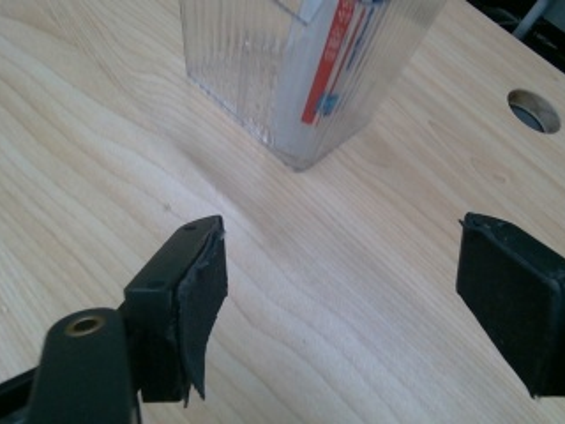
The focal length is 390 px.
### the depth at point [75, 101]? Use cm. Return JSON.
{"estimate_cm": 21.4}

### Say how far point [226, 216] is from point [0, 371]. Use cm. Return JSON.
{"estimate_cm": 10.6}

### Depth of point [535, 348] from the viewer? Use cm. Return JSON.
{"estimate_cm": 6.8}

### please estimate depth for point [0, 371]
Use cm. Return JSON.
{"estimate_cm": 14.8}

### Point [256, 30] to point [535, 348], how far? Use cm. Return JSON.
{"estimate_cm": 15.8}

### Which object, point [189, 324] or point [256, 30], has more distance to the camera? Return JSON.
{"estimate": "point [256, 30]"}

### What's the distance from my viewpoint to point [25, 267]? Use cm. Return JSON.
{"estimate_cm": 16.8}

